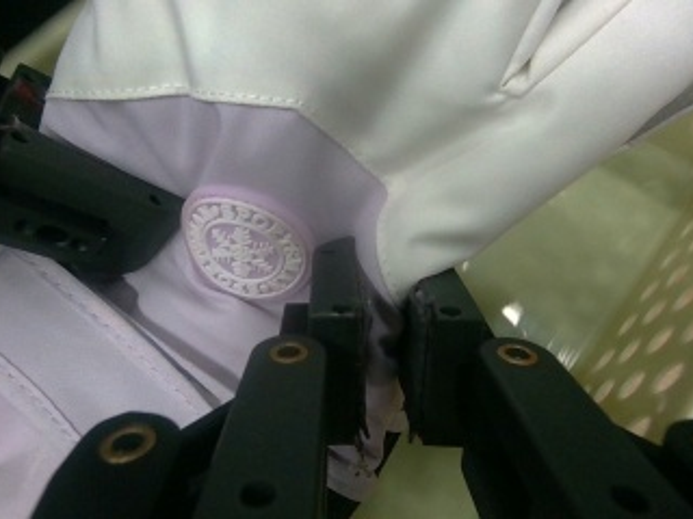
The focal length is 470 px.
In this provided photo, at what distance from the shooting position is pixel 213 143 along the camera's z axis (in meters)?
0.083

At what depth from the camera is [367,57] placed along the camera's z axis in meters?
0.073

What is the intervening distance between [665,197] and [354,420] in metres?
0.185

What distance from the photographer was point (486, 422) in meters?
0.070

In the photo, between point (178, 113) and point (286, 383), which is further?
point (178, 113)

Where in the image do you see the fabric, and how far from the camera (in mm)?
(388, 308), 89 mm

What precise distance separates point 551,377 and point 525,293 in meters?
0.129

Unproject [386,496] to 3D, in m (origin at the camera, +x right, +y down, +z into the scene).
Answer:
(0.014, 0.081, 0.161)

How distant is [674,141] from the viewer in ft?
0.648

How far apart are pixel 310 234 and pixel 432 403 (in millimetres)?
38

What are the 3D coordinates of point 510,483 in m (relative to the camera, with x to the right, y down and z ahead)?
(0.022, 0.030, 0.064)

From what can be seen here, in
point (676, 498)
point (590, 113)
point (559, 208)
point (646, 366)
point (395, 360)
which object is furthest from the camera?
point (559, 208)

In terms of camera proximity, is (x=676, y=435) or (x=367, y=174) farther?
(x=367, y=174)

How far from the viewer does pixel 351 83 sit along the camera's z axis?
75mm

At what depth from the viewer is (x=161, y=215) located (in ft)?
0.292

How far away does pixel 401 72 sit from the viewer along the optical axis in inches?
2.90

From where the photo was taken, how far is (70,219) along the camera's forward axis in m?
0.081

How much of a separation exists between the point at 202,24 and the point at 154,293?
2.05 inches

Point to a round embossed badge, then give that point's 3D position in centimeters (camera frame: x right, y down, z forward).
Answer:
[245,251], at (-2.0, -0.1, 9.1)
